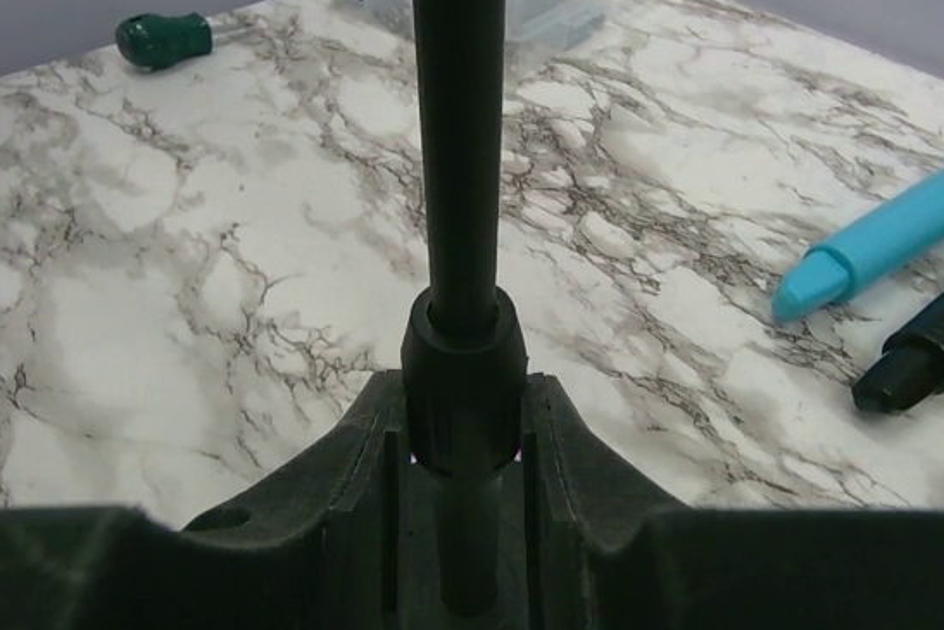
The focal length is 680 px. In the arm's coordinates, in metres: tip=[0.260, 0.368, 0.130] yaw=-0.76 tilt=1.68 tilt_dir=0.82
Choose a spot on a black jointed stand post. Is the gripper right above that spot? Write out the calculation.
Black jointed stand post: pixel (470, 577)
Going straight down, the gripper lands at: (466, 609)
Error right in the image ≈ 0.001 m
Error up in the image ≈ -0.007 m, ignoring height (the point only appears above the landing spot because of the viewpoint)
Image right, in the arm's axes = (cos(yaw), sin(yaw)) = (cos(-0.76), sin(-0.76)) = (0.725, -0.689)
Image up, in the arm's axes = (-sin(yaw), cos(yaw)) = (0.689, 0.725)
Move = error right × image right + error up × image up = 0.001 × (0.725, -0.689) + (-0.007) × (0.689, 0.725) = (-0.004, -0.006) m
Target = tip + move = (0.260, 0.368) + (-0.004, -0.006) = (0.256, 0.362) m
Distance to move = √((-0.004)² + (-0.006)²) = 0.007 m
Lined up (within 0.02 m)? 0.007 < 0.02, so yes
